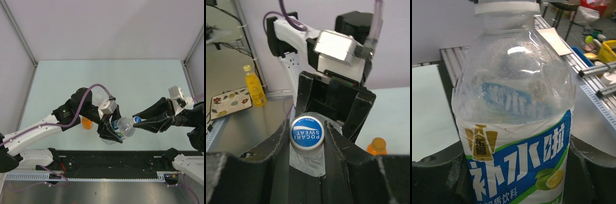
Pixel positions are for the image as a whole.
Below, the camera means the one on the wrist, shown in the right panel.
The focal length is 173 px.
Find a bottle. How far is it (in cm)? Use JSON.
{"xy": [514, 114], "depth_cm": 7.5}
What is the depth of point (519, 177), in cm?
8.0
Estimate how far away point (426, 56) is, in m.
0.668
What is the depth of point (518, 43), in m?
0.083
